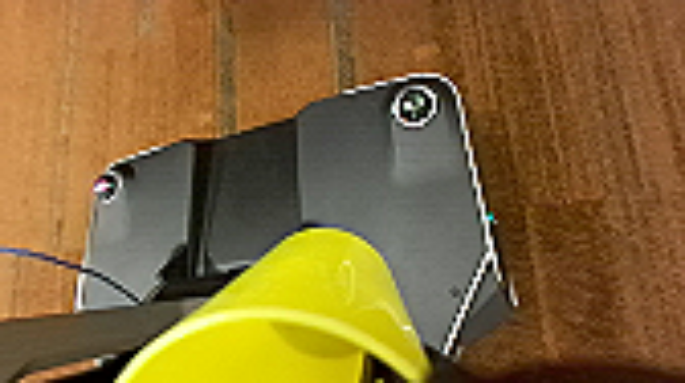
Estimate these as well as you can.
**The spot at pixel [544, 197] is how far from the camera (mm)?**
653 mm

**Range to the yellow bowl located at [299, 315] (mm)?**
90 mm

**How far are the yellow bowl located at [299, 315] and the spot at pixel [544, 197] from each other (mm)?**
674 mm

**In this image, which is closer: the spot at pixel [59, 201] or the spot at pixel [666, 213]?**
the spot at pixel [666, 213]

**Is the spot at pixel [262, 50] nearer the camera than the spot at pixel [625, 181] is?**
no

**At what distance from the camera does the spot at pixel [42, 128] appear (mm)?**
1204 mm

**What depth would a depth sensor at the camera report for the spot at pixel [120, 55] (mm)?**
1121 mm

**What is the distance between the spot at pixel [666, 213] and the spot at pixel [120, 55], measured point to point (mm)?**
1387 mm

